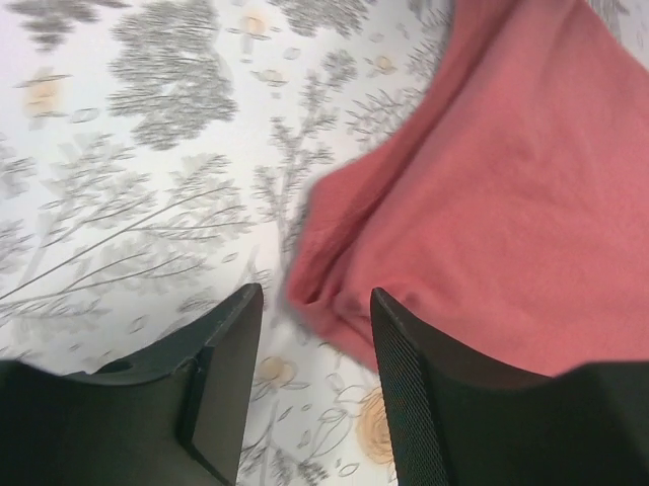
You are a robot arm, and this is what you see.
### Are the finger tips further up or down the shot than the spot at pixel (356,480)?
Up

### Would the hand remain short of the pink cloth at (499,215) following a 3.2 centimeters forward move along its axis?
Yep

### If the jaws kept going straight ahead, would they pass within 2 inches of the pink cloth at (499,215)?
Nope

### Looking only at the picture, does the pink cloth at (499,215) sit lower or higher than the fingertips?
Higher

